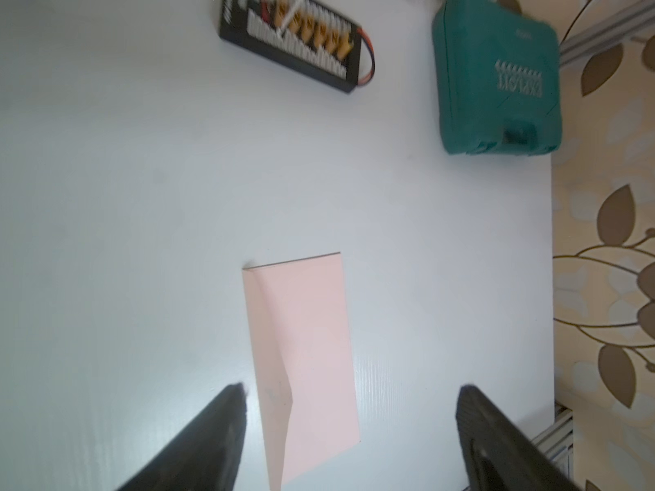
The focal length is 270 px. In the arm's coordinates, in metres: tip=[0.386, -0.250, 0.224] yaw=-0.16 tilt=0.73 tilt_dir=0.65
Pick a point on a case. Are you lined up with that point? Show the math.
Case: pixel (498, 80)
Going straight down, the gripper lands at: (241, 304)
Error right in the image ≈ 0.316 m
Error up in the image ≈ 0.270 m
Image right, in the arm's axes = (cos(yaw), sin(yaw)) = (cos(-0.16), sin(-0.16)) = (0.987, -0.159)
Image up, in the arm's axes = (-sin(yaw), cos(yaw)) = (0.159, 0.987)
Move = error right × image right + error up × image up = 0.316 × (0.987, -0.159) + 0.270 × (0.159, 0.987) = (0.355, 0.216) m
Target = tip + move = (0.386, -0.250) + (0.355, 0.216) = (0.741, -0.034) m
Distance to move = √(0.355² + 0.216²) = 0.416 m
Lined up (within 0.02 m)? 0.416 ≥ 0.02, so no
